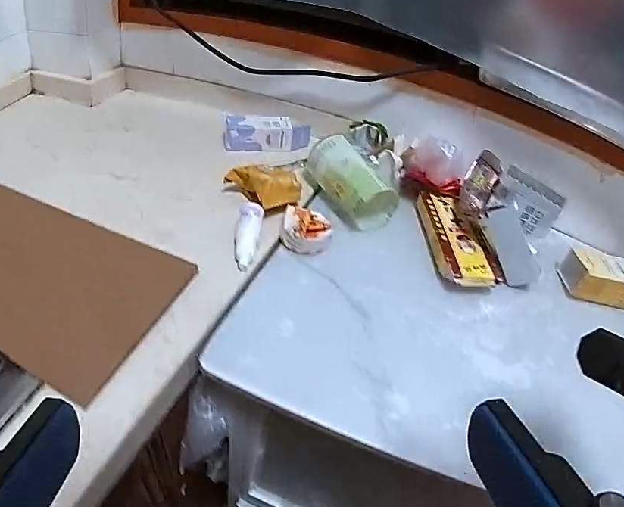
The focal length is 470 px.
1. How far from the camera would you say the spot at pixel (51, 425) is? Roughly is fine.
Somewhere near 88 millimeters.
2. How far from the camera would you say the spot at pixel (148, 185) is? Roughly is fine.
Somewhere near 513 millimeters.
3. How far from the camera would you say the spot at pixel (77, 51) is? Roughly is fine.
Somewhere near 621 millimeters.
4. How far from the camera would you say the spot at pixel (301, 235) is? Roughly is fine.
Somewhere near 445 millimeters.
5. How far from the camera would you say the spot at pixel (388, 17) is? Roughly is fine.
Somewhere near 474 millimeters.
6. How far from the camera would you say the spot at pixel (218, 130) is? Roughly is fine.
Somewhere near 627 millimeters.
